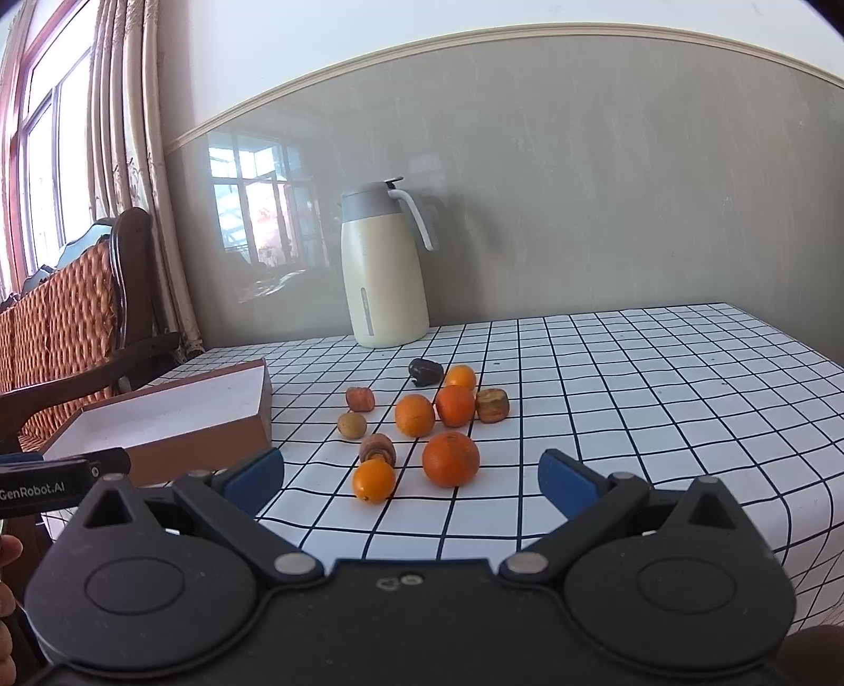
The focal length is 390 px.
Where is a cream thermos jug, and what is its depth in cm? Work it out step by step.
Location: (382, 275)
Endpoints: (377, 182), (404, 343)
Apparent size = √((404 - 377)² + (343 - 182)²) = 163 px
Physical size ≈ 26.9 cm
Distance from the camera = focal length · physical size / apparent size = 390 · 26.9 / 163 = 64.4 cm
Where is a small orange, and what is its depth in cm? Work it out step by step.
Location: (449, 456)
Endpoints: (422, 459), (479, 459)
Apparent size = 479 - 422 = 57 px
Physical size ≈ 4.2 cm
Distance from the camera = focal length · physical size / apparent size = 390 · 4.2 / 57 = 28.7 cm
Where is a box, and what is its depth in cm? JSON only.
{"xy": [151, 425], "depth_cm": 47.0}
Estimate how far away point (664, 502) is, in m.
0.074
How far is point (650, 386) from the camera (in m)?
0.361
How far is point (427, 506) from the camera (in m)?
0.264
